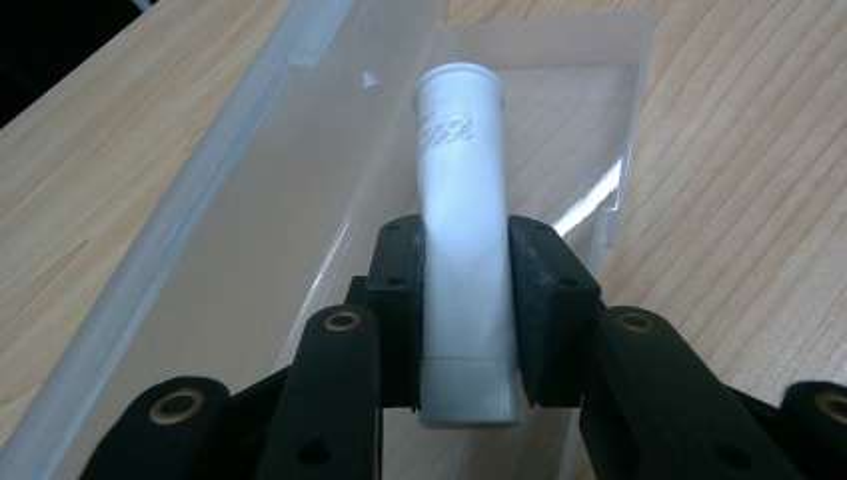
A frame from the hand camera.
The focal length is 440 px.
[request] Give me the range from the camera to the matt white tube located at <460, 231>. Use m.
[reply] 0.095
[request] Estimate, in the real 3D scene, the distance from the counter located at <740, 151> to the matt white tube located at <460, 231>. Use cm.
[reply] 9.1
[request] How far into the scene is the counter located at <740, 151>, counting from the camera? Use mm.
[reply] 124
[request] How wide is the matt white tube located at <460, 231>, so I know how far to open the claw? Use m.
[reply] 0.018
